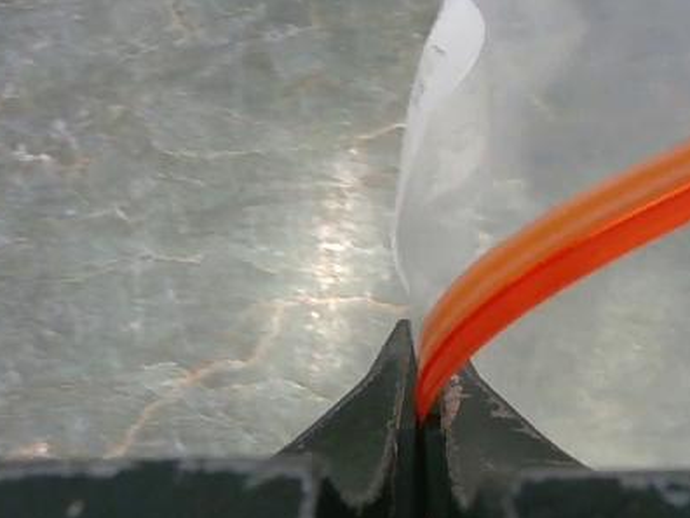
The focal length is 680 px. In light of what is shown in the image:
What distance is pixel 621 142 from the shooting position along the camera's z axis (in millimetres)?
327

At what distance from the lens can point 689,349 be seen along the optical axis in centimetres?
33.5

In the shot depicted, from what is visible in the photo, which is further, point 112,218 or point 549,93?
point 112,218

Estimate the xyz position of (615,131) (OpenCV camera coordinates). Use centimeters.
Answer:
(13.6, -6.4, 32.7)

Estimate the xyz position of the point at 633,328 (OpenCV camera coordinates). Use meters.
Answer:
(0.150, 0.036, 0.339)

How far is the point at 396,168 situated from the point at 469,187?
39mm

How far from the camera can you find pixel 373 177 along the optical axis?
0.352 meters

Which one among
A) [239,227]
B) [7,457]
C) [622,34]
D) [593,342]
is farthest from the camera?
[7,457]

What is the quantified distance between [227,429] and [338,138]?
17.0 centimetres

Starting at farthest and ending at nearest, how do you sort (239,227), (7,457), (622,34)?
(7,457) → (239,227) → (622,34)

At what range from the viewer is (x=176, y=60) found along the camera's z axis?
362 mm

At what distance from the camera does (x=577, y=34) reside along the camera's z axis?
322 millimetres

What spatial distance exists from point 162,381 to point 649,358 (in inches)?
10.31

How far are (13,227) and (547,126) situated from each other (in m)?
0.290

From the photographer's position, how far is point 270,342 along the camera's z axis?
37.4 centimetres

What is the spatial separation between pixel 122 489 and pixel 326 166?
32.6cm

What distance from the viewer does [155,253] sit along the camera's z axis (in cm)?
37.8

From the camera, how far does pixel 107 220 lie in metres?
0.381

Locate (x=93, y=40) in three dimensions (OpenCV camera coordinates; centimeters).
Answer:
(-12.9, -11.3, 36.8)

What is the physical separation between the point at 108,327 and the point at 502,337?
213 mm

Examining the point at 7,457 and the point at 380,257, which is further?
the point at 7,457

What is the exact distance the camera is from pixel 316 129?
0.354 m

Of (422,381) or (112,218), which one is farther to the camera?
(112,218)
